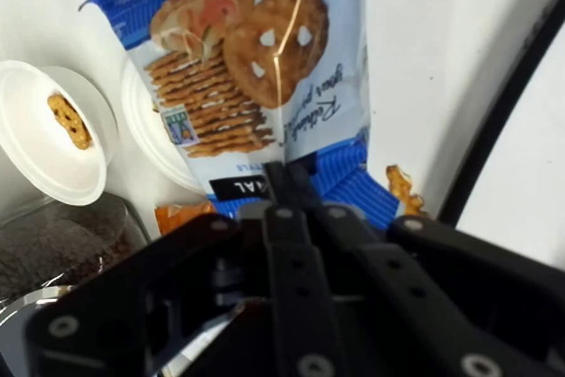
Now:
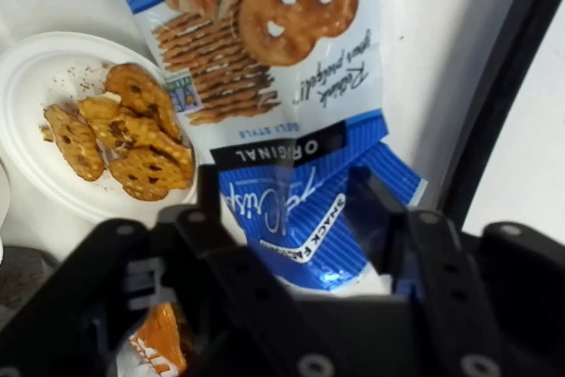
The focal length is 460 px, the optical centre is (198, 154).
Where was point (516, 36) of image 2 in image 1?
[503, 89]
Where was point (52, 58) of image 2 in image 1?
hidden
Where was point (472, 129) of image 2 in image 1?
[469, 153]
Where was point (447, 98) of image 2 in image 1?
[459, 129]
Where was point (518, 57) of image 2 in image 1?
[503, 104]
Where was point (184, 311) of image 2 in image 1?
on the gripper
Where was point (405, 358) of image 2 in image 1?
on the gripper
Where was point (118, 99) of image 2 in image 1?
hidden
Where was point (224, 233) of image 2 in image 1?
on the gripper
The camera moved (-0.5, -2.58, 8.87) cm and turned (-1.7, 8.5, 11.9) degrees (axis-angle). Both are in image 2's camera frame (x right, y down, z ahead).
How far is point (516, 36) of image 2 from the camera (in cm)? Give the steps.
Same point in image 1: (503, 89)
Lens distortion: small
With the camera's turn undone = (503, 89) rotated by (1.7, -8.5, -11.9) degrees = (396, 30)
Shift in x = 396 - 516 = -120 px
Pixels from centre = 396 - 198 = 198 px
Depth = (focal length * move right - pixels from centre * move ahead) / shift = (460 * (-0.5) - 198 * 8.87) / (-120) = (-230 - 1756.26) / (-120) = -1986.26 / (-120) = 16.6 cm
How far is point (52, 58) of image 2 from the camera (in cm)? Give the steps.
Same point in image 1: hidden, so can't triangulate
Depth: about 26.5 cm
